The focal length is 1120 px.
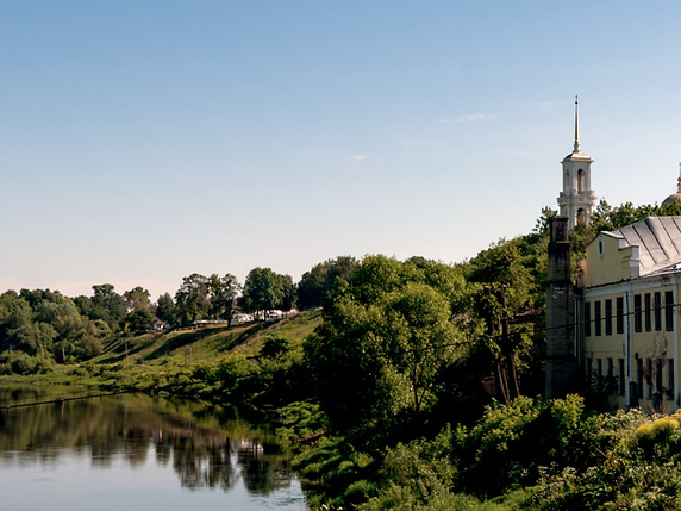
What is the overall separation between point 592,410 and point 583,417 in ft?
28.4

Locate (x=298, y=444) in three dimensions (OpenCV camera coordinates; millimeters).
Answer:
(-2590, 12323, 74882)

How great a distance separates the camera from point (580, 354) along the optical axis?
53826 millimetres

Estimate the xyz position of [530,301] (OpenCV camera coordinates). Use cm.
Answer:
(1106, 275, 6485)

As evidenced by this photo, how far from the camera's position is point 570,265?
175ft

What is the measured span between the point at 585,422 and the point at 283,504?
18304 mm

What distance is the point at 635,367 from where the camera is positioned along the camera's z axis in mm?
46274

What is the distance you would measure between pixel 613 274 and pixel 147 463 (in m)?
33.3

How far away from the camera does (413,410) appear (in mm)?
54277

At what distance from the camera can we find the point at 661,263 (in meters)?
47.3

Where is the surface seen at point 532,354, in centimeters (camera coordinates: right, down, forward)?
(993, 516, 5753)

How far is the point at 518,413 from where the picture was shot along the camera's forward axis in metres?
43.9

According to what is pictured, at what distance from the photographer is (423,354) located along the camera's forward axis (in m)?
55.1

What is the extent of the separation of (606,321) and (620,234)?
13.3 ft

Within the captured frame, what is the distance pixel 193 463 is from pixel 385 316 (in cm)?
1990

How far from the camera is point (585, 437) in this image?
3760 cm

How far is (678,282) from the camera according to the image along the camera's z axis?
4195 cm
